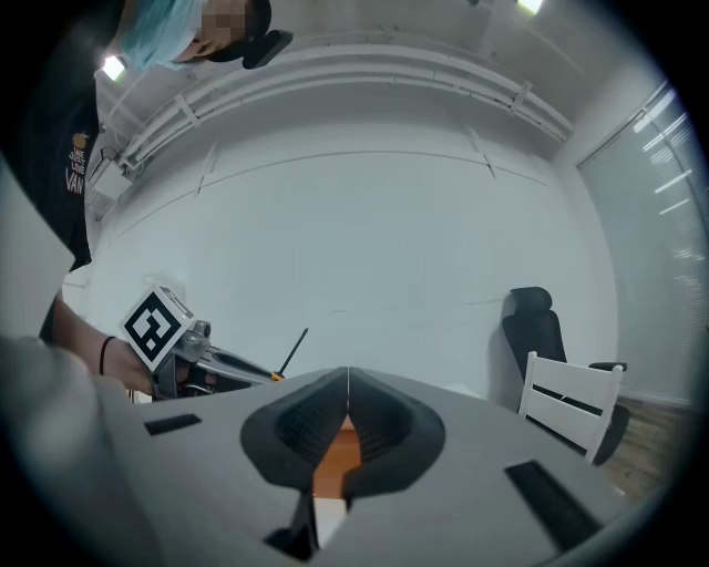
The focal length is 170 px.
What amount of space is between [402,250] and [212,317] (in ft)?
4.05

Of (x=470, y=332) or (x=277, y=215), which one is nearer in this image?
(x=470, y=332)

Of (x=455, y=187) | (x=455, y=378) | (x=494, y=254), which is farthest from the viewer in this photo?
(x=455, y=187)

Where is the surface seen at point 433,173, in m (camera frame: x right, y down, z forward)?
(0.534, -0.740, 0.967)

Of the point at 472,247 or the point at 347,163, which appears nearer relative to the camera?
the point at 472,247

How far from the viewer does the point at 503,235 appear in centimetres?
86.0

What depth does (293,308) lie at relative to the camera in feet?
2.78

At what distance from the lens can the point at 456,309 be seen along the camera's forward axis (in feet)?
2.62

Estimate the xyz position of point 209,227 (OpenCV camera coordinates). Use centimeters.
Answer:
(-109.7, -40.6, 99.4)

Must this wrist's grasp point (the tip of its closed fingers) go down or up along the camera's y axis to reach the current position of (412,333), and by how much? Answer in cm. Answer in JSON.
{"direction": "down", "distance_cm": 20.9}

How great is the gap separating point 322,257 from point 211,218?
100.9 centimetres

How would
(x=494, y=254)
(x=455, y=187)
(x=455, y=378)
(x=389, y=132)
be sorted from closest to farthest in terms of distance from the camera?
(x=455, y=378) → (x=494, y=254) → (x=455, y=187) → (x=389, y=132)

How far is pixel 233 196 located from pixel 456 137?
1904 millimetres

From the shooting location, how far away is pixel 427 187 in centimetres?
94.5

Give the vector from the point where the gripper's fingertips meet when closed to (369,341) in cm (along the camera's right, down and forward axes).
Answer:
(7.5, 24.4, 68.9)

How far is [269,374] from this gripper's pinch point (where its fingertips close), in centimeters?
16.7

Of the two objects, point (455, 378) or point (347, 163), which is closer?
point (455, 378)

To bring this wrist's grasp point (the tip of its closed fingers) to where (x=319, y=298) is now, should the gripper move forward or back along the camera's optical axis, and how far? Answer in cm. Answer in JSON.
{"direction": "forward", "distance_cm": 74.2}

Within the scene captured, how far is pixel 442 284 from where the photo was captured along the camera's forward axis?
829 mm

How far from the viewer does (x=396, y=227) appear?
35.44 inches

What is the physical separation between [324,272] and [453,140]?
5.015 feet

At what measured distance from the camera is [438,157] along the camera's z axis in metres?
1.00

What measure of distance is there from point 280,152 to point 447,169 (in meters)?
1.28

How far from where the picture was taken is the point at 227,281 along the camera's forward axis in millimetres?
901

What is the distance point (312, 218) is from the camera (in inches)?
37.00

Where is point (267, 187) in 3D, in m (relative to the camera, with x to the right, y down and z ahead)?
(-0.623, -0.665, 1.016)

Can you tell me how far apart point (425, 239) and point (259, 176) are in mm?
1263
